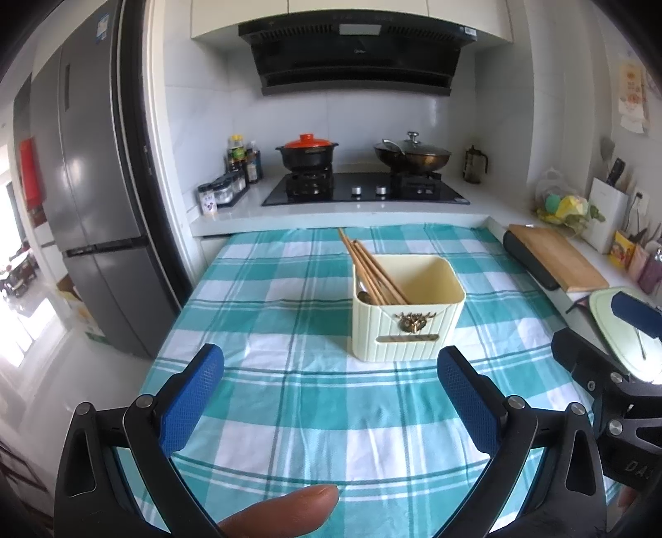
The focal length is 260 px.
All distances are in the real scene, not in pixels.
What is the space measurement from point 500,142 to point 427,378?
42.59 inches

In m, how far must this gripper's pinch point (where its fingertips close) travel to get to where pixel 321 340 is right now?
0.316

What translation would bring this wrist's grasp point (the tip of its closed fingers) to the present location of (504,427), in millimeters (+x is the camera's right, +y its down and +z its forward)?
(56, 14, -75)

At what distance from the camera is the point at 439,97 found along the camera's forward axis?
0.971m

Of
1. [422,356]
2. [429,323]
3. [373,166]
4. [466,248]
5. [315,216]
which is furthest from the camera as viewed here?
[373,166]

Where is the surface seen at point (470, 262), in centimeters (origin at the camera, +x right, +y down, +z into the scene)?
(37.6, -3.2, 60.8)

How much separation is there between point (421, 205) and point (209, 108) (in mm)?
938

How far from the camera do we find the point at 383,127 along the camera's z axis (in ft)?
3.586

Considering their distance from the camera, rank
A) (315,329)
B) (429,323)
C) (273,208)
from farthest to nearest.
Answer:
(273,208) > (315,329) > (429,323)

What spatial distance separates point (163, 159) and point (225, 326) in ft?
1.813

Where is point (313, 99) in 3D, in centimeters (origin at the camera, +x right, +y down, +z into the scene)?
(-7.7, -84.4, 102.4)

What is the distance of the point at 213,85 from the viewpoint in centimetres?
80.6

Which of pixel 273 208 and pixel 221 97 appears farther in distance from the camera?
pixel 221 97

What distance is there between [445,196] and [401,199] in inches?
7.54

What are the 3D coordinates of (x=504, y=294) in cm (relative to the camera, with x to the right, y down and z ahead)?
(40.7, 4.7, 49.1)

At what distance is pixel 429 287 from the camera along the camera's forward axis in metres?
0.433

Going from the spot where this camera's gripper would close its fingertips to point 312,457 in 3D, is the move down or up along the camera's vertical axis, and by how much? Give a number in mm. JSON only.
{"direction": "down", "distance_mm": 201}

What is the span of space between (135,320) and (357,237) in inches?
45.68

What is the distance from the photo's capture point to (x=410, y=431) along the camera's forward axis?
0.945ft

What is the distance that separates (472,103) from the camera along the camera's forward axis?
958 millimetres

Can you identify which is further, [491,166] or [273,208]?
[491,166]

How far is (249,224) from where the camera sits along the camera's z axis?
784 millimetres

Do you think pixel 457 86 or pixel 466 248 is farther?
pixel 457 86

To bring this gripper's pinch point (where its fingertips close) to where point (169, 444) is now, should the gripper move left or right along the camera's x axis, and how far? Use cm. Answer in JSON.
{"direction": "left", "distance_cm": 5.3}

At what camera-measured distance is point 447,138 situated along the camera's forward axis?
3.575 ft

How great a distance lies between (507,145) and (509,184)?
176 mm

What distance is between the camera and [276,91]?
92.8cm
